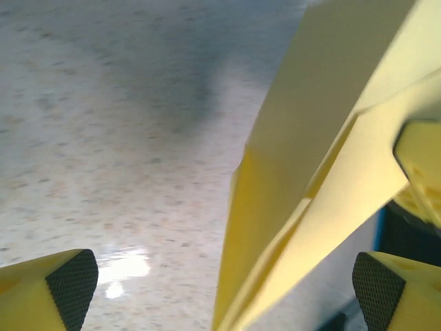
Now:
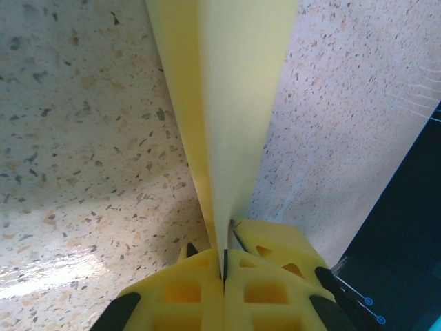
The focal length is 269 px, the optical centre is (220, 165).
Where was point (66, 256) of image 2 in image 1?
[118, 252]
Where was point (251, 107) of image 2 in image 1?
[210, 147]
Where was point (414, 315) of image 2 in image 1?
out of view
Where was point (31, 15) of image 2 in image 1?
[93, 127]
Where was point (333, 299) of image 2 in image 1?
on the gripper
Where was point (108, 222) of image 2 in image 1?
[138, 228]
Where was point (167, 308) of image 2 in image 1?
on the gripper
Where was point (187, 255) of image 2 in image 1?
on the gripper
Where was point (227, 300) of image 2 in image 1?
on the gripper
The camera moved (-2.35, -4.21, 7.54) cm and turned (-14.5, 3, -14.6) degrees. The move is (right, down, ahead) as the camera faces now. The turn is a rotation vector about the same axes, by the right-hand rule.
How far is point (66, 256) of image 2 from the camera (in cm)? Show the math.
Same point in image 1: (118, 252)
Lens distortion: small
With the camera's turn undone = (118, 252) rotated by (14.5, -3, 14.6) degrees = (96, 153)
Disparity in y = 153 - 256 = -103 px
Pixels from centre = 153 - 165 = -12 px
Depth = (focal length * move down - pixels from centre * move ahead) / disparity = (269 * (-4.21) - (-12) * 7.54) / (-103) = (-1132.49 - (-90.48)) / (-103) = -1042.01 / (-103) = 10.1 cm
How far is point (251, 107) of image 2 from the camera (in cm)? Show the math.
Same point in image 1: (210, 147)
Lens distortion: small
With the camera's turn undone = (210, 147) rotated by (14.5, -3, 14.6) degrees = (209, 73)
Disparity in x = 209 - 251 = -42 px
Pixels from centre = 209 - 220 = -11 px
Depth = (focal length * move right - pixels from centre * move ahead) / disparity = (269 * (-2.35) - (-11) * 7.54) / (-42) = (-632.15 - (-82.94)) / (-42) = -549.21 / (-42) = 13.1 cm
